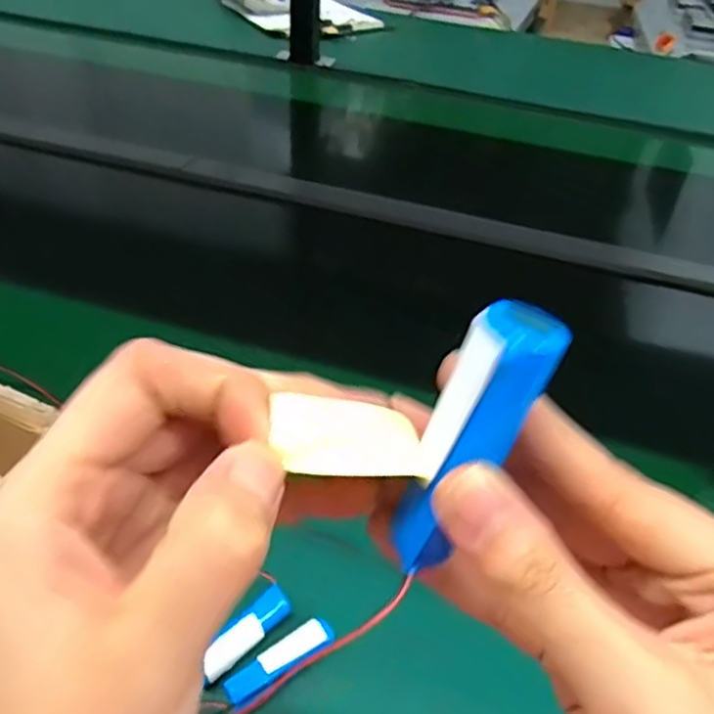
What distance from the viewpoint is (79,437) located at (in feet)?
0.50

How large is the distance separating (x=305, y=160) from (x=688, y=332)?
1194mm

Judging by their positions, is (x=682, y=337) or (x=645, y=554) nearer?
(x=645, y=554)

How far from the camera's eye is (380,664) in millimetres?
406

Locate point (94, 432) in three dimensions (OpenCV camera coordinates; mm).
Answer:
(-60, 17, 154)

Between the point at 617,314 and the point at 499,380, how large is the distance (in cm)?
195.2

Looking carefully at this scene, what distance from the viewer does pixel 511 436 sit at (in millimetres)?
155

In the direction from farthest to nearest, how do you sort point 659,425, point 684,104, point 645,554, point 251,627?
point 659,425 → point 684,104 → point 251,627 → point 645,554

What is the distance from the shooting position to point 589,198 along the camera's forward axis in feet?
7.88

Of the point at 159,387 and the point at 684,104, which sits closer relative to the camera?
the point at 159,387

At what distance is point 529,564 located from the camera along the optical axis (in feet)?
0.48

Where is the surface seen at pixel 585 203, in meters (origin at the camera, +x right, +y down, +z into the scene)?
(0.818, -0.548, 2.412)

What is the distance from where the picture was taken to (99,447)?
0.505ft

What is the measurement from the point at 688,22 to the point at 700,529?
1.85 metres

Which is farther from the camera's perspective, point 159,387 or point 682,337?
point 682,337

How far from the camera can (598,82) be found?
157.1 cm

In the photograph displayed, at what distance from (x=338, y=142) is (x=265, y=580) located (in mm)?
1852

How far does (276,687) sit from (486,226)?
81.5 cm

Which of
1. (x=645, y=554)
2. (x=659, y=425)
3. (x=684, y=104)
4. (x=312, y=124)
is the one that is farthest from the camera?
(x=659, y=425)

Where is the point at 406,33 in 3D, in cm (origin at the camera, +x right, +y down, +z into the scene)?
(10.7, -70.3, 146.5)

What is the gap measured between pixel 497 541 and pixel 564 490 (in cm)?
2.3

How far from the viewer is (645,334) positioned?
1918 millimetres

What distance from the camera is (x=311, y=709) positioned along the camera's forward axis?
38.8 centimetres
